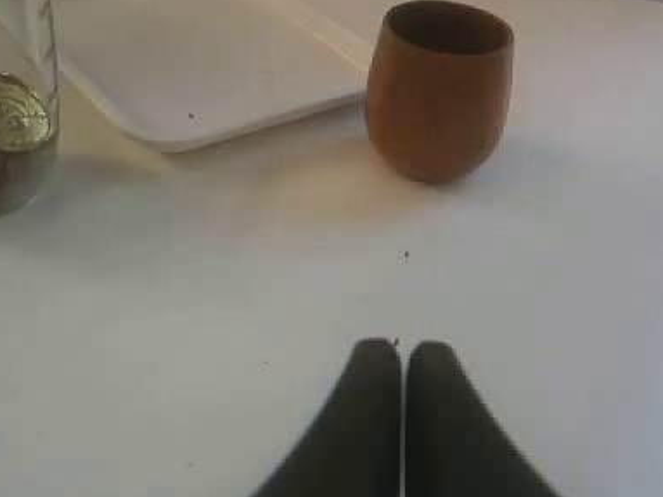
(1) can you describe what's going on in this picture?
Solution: a dark two-fingered gripper reaches in from the bottom over a white surface with a few dark specks on it. a rounded brown cup stands near the top, with a pale flat tray to its left. part of a clear glass container shows at the left edge.
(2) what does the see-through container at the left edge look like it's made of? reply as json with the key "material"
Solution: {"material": "glass or clear plastic"}
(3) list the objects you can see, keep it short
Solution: cup, tray, clear container, gripper fingers
(4) Guess how far the spot at 255,77 is from the lens. Answer in inches. Answer in a sentence.
Solution: The camera is separated from the spot at 255,77 by 20.3 in.
